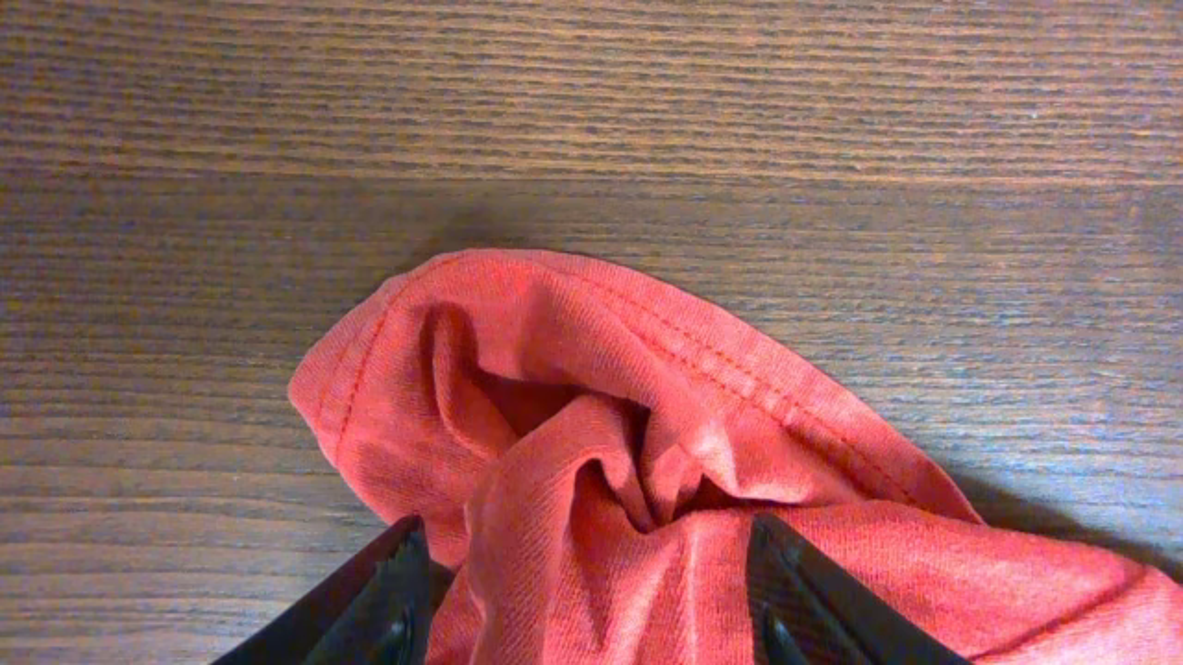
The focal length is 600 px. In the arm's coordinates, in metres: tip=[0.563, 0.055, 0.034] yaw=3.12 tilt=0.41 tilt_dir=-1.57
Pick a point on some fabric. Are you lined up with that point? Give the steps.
Fabric: at (544, 405)
Going straight down, the gripper lands at: (589, 508)
Gap right in the image ≈ -0.010 m
Gap up in the image ≈ 0.017 m
Image right, in the arm's axes = (cos(yaw), sin(yaw)) = (cos(3.12), sin(3.12)) = (-1.000, 0.022)
Image up, in the arm's axes = (-sin(yaw), cos(yaw)) = (-0.022, -1.000)
Move = gap right × image right + gap up × image up = -0.010 × (-1.000, 0.022) + 0.017 × (-0.022, -1.000) = (0.010, -0.017) m
New position = tip + move = (0.563, 0.055) + (0.010, -0.017) = (0.573, 0.038) m
Distance to move = √(0.010² + (-0.017)²) = 0.01972 m
Lined up (within 0.02 m)? 0.01972 < 0.02, so yes
